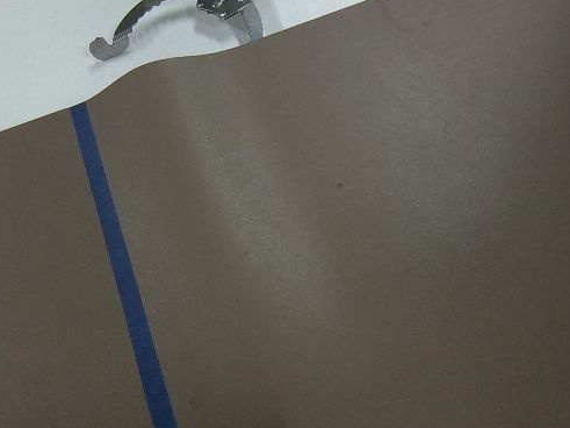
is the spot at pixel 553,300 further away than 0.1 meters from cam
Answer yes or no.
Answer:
yes
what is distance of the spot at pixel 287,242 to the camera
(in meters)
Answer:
I'd estimate 0.276 meters.
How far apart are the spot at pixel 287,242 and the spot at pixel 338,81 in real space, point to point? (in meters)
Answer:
I get 0.107 meters.
